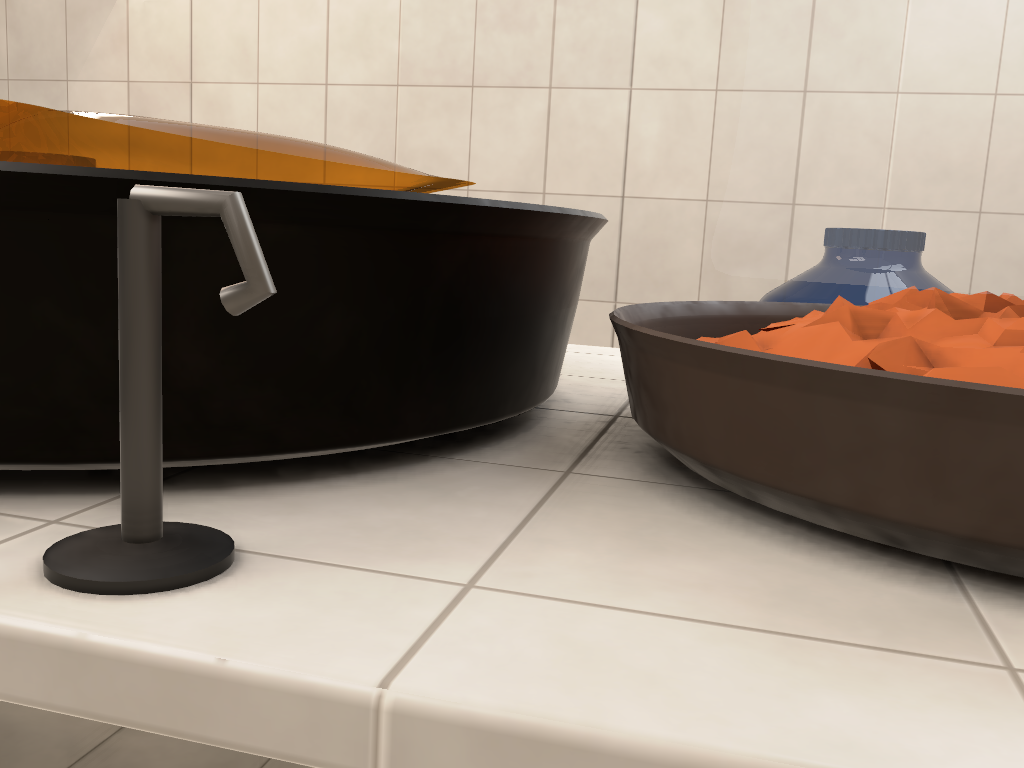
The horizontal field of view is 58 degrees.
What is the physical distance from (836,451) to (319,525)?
366 millimetres

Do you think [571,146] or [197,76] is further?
[197,76]

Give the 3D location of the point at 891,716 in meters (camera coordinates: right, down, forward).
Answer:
(0.177, 0.155, 0.433)

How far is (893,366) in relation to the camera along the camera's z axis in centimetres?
72.6

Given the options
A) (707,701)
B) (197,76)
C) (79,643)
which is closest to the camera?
(707,701)

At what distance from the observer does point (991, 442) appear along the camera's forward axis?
1.871 feet

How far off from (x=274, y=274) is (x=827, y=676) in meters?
0.473

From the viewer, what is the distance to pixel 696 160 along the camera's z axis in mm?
3099

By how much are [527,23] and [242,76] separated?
43.57 inches

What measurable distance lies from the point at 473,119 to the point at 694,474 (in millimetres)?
2629

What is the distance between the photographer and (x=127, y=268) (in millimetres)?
535

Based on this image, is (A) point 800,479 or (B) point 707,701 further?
(A) point 800,479

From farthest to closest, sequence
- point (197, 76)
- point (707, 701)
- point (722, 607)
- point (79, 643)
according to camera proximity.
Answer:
point (197, 76) → point (722, 607) → point (79, 643) → point (707, 701)

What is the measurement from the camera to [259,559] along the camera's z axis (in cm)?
58.9

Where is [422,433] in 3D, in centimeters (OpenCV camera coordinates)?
(-8.1, 4.5, 84.5)

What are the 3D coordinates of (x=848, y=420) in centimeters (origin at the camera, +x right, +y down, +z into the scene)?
(22.8, 2.5, 62.8)

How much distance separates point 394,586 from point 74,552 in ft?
0.621

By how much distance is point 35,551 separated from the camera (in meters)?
0.581

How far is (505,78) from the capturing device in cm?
322.5

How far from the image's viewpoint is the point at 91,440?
0.691 meters

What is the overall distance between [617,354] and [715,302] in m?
0.503

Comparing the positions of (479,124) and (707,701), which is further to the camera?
(479,124)

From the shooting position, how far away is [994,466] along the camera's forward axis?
574 mm
